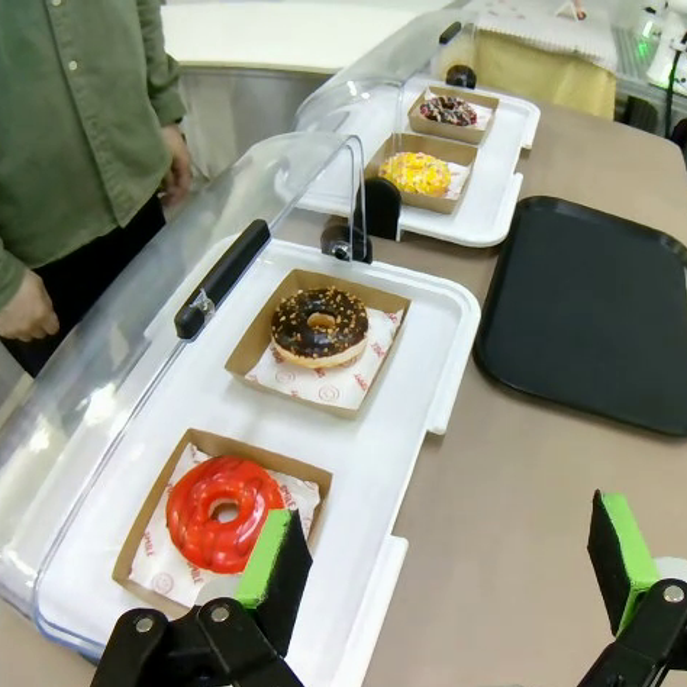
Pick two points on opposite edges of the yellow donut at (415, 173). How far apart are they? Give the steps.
Physical size ≈ 9.2 cm
Opposite edges: (380, 168), (449, 178)
Size in the image = √((449 − 380)² + (178 − 168)²) = 70 px
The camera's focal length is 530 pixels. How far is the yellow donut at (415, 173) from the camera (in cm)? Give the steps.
Distance = focal length × physical size / size in the image = 530 × 9.2 / 70 = 69.7 cm
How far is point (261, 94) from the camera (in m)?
1.102
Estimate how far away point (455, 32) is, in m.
0.620
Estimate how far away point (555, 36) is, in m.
1.217
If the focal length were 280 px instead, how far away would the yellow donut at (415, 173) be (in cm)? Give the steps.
Distance = focal length × physical size / size in the image = 280 × 9.2 / 70 = 36.8 cm
